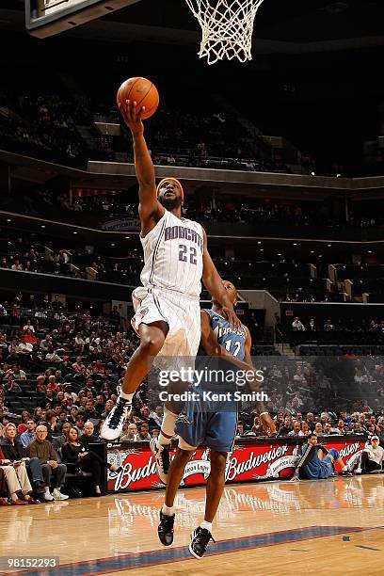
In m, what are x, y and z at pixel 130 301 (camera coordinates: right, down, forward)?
(-2.43, 0.54, 32.41)

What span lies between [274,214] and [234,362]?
31.5 m

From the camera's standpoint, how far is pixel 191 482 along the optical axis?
623 inches

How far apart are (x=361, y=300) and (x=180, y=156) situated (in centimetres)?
1005

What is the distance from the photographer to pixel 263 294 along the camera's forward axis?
1358 inches

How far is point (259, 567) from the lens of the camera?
650 centimetres

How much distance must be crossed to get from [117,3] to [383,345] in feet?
82.0

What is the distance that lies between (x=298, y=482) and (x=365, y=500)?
14.1 feet

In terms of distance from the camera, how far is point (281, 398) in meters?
22.6

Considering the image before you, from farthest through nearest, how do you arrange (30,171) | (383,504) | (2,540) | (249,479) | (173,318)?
(30,171)
(249,479)
(383,504)
(2,540)
(173,318)

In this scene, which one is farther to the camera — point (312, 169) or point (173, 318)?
point (312, 169)

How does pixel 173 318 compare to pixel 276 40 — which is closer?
pixel 173 318

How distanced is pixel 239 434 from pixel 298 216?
2167 centimetres

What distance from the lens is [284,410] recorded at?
73.5 feet

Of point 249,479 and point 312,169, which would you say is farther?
point 312,169

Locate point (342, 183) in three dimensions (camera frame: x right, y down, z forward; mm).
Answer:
(6998, -4892, 38375)

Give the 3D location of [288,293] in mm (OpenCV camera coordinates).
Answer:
(4080, 219, 34812)

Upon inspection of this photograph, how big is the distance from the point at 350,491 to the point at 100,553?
8.39 metres

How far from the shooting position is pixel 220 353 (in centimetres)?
693

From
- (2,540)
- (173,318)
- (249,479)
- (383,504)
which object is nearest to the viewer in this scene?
(173,318)

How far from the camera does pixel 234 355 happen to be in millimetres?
7246

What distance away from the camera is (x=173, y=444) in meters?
14.9

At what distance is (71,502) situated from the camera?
1317 cm
